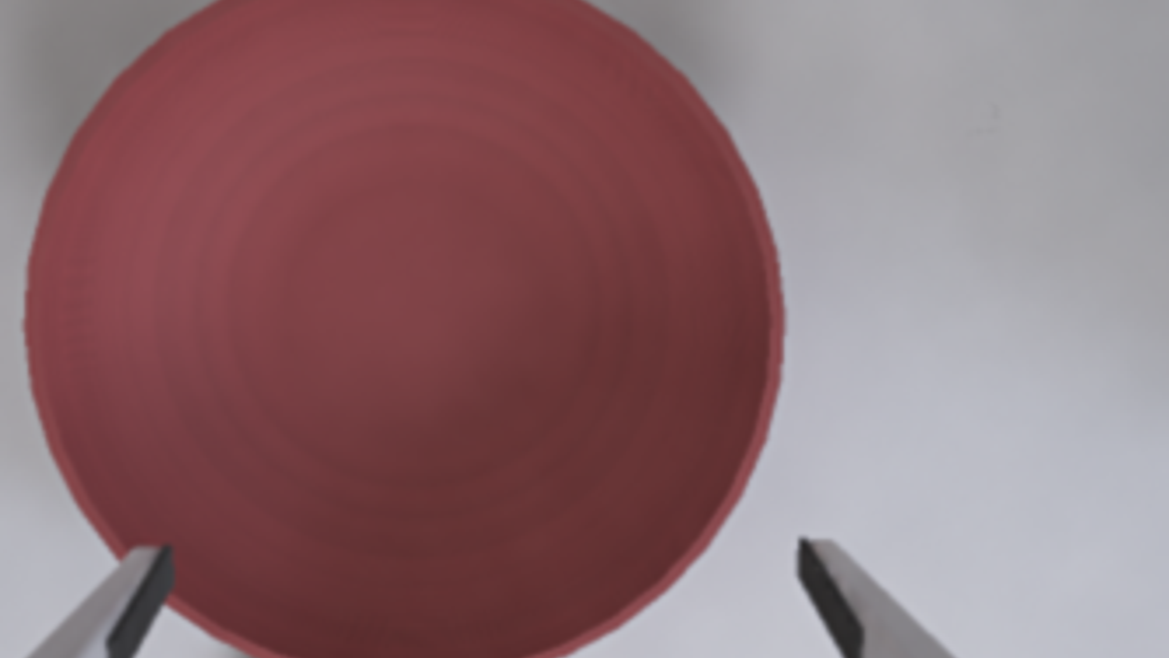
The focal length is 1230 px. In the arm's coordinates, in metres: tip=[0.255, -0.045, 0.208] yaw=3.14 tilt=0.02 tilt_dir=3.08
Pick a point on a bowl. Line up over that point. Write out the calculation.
Bowl: at (404, 320)
Spot straight below the gripper: (471, 318)
Offset right in the picture: about -0.015 m
Offset up in the picture: about 0.000 m
Picture right, in the arm's axes = (cos(yaw), sin(yaw)) = (cos(3.14), sin(3.14)) = (-1.000, 0.002)
Picture up, in the arm's axes = (-sin(yaw), cos(yaw)) = (-0.002, -1.000)
Move = offset right * picture right + offset up * picture up = -0.015 * (-1.000, 0.002) + 0.000 * (-0.002, -1.000) = (0.015, 0.000) m
Target = tip + move = (0.255, -0.045) + (0.015, 0.000) = (0.270, -0.045) m
Distance to move = sqrt(0.015^2 + 0.000^2) = 0.015 m
Lined up to begin with (within 0.02 m)? 0.015 < 0.02, so yes
